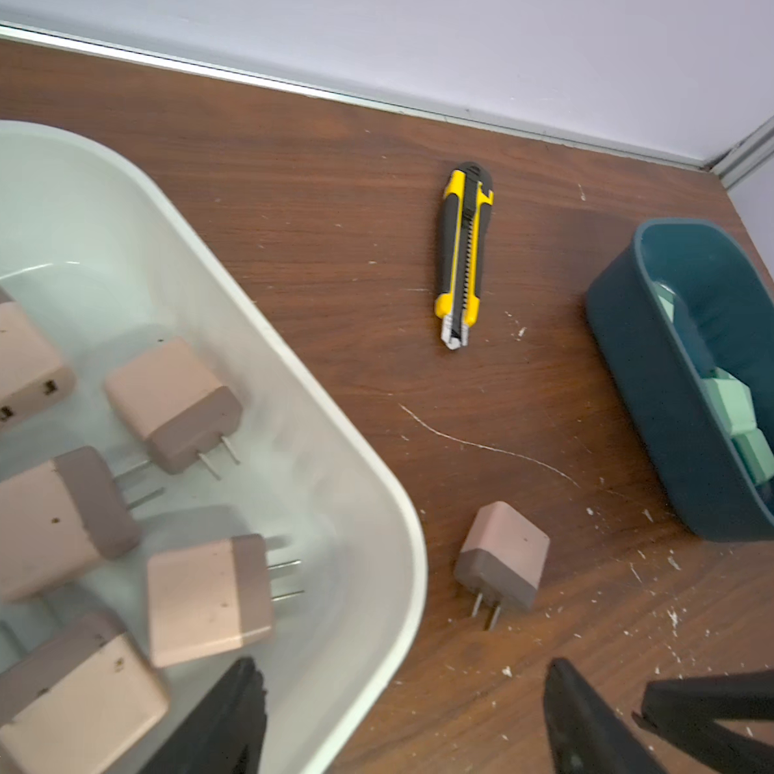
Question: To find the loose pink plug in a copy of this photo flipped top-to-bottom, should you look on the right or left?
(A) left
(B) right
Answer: B

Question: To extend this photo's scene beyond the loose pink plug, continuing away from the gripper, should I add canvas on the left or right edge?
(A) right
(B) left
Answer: A

